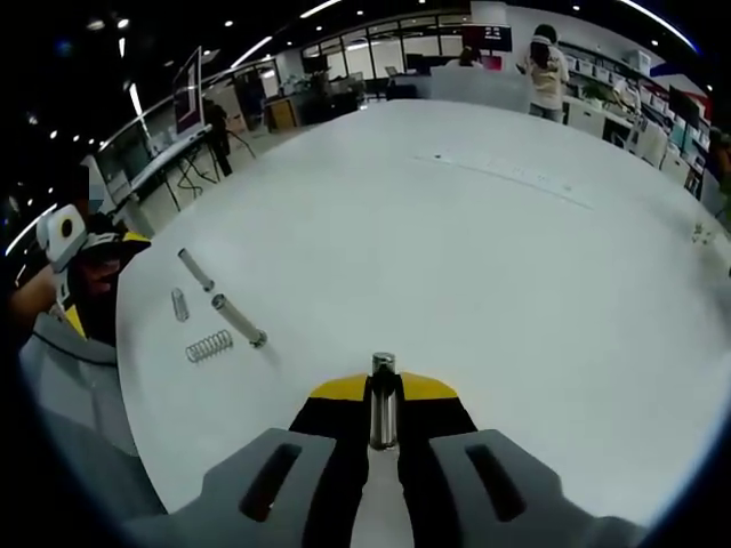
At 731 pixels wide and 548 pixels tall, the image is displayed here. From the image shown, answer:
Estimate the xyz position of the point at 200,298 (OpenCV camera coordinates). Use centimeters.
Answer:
(-20.5, 3.3, 22.8)

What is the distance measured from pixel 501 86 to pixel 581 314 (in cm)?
95.3

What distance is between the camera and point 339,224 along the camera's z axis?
0.891 feet

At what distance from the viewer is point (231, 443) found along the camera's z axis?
12.0 cm

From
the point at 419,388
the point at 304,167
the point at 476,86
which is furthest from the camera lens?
the point at 476,86

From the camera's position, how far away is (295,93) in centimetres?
360.6

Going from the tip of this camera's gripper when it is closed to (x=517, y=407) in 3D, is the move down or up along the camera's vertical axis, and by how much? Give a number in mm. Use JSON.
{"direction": "down", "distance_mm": 24}

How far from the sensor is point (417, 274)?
20.4cm

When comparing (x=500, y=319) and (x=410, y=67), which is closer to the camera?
(x=500, y=319)

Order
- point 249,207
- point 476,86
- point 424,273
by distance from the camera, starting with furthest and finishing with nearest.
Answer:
point 476,86 → point 249,207 → point 424,273

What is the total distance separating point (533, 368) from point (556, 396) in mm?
29

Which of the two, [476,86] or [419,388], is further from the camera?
[476,86]

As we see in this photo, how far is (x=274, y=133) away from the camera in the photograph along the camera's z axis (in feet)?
13.31

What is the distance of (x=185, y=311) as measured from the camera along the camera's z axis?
21.3 centimetres

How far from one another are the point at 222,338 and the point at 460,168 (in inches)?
14.85

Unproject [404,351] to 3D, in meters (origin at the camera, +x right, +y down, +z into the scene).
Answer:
(0.020, 0.055, 0.159)

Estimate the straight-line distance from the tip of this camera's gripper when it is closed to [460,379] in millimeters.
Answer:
53

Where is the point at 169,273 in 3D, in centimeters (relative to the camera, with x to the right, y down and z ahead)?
(-32.6, 0.5, 27.9)

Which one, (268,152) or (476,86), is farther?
(476,86)

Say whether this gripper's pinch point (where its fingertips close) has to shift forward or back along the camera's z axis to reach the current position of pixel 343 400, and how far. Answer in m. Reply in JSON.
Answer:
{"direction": "back", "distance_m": 0.043}

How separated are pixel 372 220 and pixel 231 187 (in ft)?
1.30

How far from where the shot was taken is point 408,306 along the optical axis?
0.603 ft

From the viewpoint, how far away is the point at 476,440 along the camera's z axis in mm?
51

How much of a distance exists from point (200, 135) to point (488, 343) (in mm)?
714

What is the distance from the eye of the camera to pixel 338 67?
3887 mm

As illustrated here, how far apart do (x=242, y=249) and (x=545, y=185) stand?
1.415 ft

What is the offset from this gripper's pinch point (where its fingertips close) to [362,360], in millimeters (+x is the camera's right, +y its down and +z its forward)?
(-13, 0, 34)
